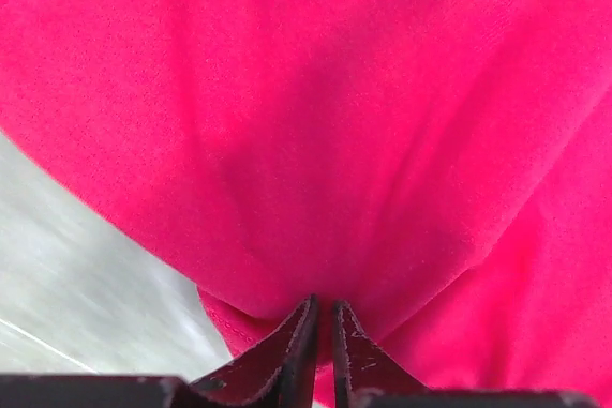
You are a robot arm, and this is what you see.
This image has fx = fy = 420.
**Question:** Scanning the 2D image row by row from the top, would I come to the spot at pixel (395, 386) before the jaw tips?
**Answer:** No.

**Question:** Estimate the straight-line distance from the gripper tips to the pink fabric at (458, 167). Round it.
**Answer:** 0.07 m.

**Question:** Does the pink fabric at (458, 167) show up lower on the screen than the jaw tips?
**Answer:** No.

